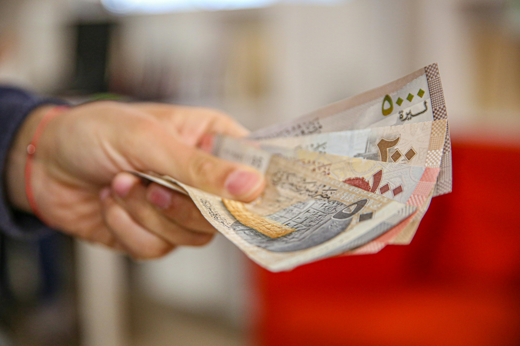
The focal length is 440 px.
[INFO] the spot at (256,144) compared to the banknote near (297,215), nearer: the banknote near (297,215)
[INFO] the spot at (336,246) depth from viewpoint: 0.178 metres
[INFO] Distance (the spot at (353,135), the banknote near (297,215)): 0.050 metres
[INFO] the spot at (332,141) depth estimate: 0.235 metres
